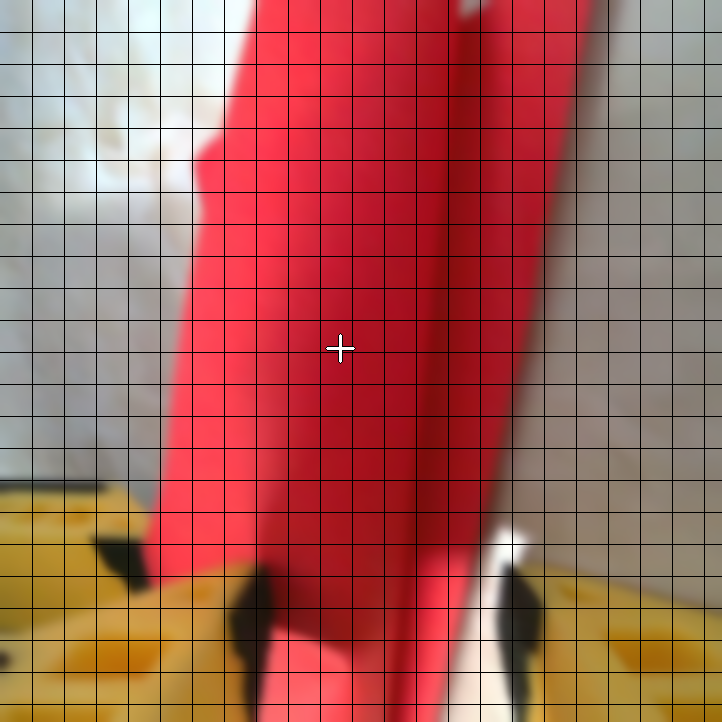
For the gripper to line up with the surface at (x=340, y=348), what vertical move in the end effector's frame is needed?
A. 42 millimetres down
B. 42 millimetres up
B
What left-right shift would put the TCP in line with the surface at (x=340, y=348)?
6 millimetres to the left.
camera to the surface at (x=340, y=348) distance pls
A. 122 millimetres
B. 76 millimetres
B
